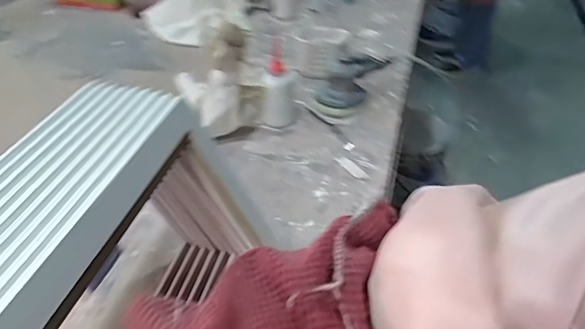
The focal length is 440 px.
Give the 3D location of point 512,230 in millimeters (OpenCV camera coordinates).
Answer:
(91, 27, 184)

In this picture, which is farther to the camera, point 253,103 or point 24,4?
point 24,4

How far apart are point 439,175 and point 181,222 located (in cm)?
123.0

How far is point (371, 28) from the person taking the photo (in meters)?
1.180

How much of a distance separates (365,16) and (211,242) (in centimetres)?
89.2

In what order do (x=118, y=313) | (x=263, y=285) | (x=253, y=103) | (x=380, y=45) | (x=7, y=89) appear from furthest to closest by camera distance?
1. (x=380, y=45)
2. (x=7, y=89)
3. (x=253, y=103)
4. (x=118, y=313)
5. (x=263, y=285)

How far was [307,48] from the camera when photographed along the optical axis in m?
0.981

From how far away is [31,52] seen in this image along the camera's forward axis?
102.1 cm

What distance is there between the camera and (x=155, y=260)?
0.584 metres

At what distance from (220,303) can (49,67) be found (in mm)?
1012

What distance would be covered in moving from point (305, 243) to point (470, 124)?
6.785 ft

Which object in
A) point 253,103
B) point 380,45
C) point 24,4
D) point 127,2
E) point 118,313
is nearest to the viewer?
point 118,313

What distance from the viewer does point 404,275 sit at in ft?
0.620

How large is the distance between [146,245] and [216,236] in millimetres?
139

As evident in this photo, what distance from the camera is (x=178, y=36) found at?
1.166m

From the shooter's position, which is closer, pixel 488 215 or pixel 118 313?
pixel 488 215

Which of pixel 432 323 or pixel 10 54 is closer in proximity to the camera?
pixel 432 323

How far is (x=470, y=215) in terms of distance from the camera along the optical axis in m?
0.192

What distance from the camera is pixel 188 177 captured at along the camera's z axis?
474 mm

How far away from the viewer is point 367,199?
2.195 feet

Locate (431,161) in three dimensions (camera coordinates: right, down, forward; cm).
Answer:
(48.1, -1.0, 153.0)

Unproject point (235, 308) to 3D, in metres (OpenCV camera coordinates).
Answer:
(-0.027, 0.069, 0.213)

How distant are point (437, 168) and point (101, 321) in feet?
4.203
